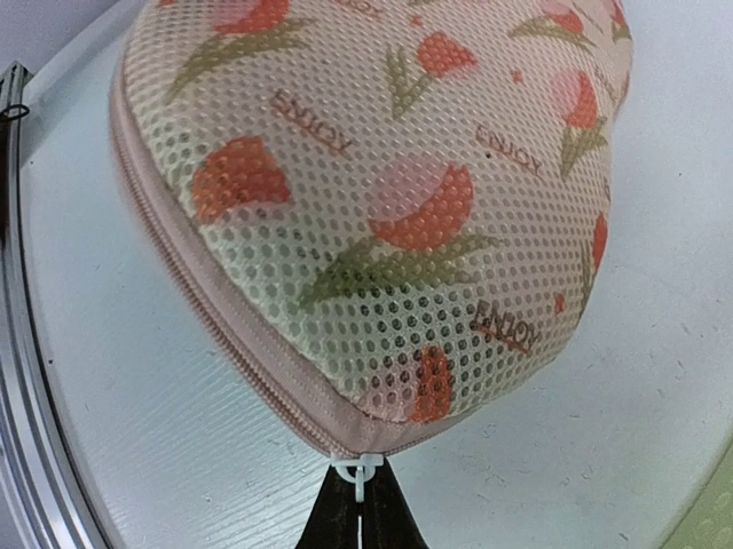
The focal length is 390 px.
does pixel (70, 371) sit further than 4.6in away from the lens yep
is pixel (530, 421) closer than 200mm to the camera yep
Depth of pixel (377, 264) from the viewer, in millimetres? 80mm
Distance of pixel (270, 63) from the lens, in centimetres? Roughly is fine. 8cm
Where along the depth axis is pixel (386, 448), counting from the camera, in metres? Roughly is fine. 0.08m
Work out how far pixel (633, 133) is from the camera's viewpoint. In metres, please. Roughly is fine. 0.18m
